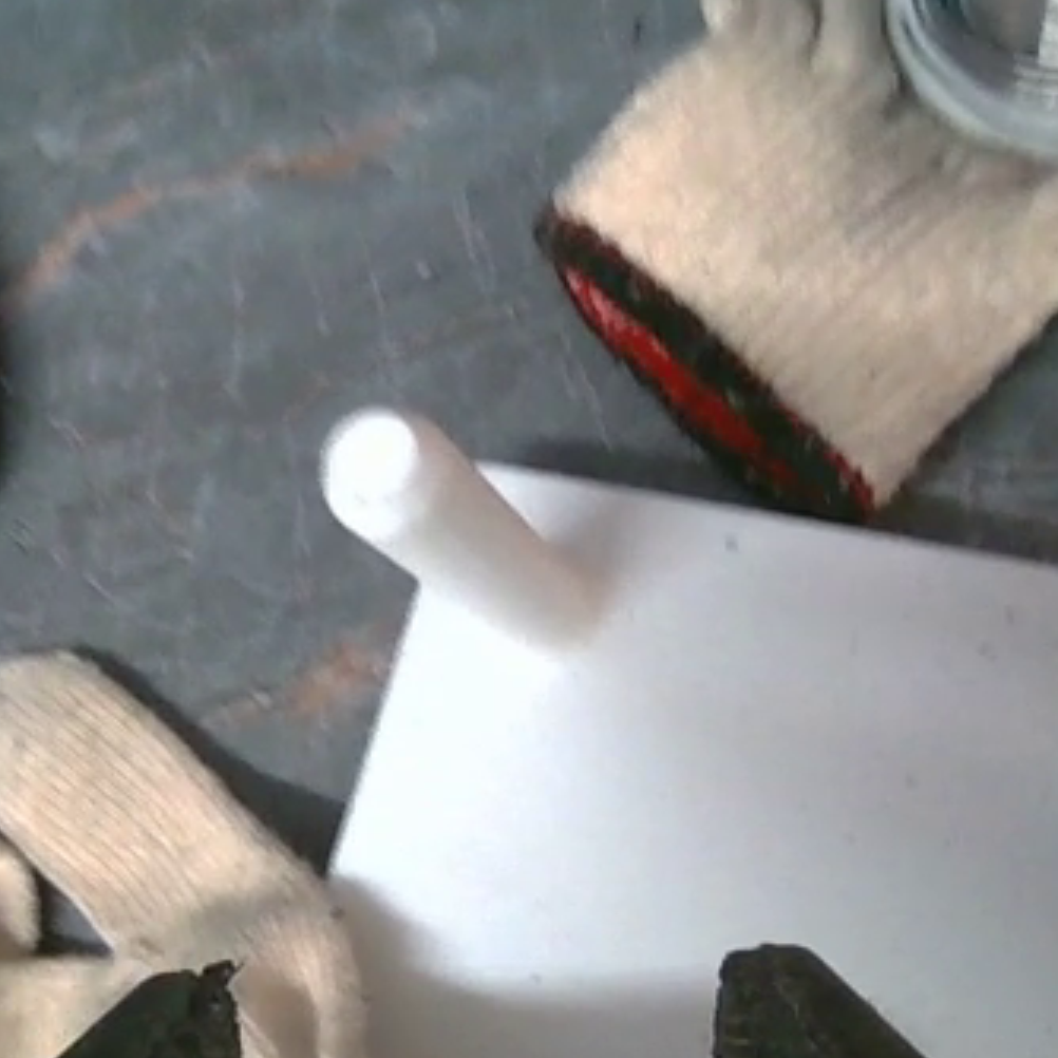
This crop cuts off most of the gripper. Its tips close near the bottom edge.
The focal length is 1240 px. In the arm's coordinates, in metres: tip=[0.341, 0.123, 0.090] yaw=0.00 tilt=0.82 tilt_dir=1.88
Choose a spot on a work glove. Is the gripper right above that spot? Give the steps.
Work glove: pixel (777, 239)
Spot straight below the gripper: (623, 1005)
Offset right in the picture ≈ 0.028 m
Offset up in the picture ≈ 0.103 m
Picture right, in the arm's axes = (cos(yaw), sin(yaw)) = (cos(0.00), sin(0.00)) = (1.000, 0.000)
Picture up, in the arm's axes = (-sin(yaw), cos(yaw)) = (0.000, 1.000)
Move = offset right * picture right + offset up * picture up = 0.028 * (1.000, 0.000) + 0.103 * (0.000, 1.000) = (0.028, 0.103) m
New position = tip + move = (0.341, 0.123) + (0.028, 0.103) = (0.369, 0.226) m
Distance to move = sqrt(0.028^2 + 0.103^2) = 0.107 m
Lined up (within 0.02 m)? 0.107 >= 0.02, so no
